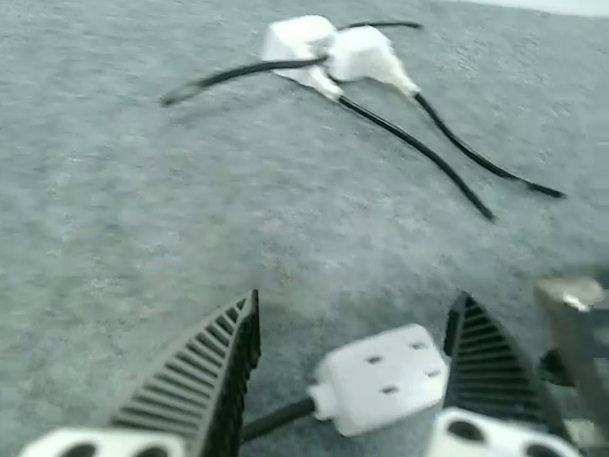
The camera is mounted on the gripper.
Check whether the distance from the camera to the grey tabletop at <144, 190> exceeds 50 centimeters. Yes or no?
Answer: No.
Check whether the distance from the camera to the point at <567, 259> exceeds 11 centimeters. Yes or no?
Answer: Yes.
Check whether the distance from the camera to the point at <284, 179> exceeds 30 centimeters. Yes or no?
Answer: No.
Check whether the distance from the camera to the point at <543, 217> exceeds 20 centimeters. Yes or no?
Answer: Yes.
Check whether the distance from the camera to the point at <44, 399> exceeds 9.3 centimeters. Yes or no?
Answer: Yes.
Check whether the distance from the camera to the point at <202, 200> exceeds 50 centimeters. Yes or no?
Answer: No.
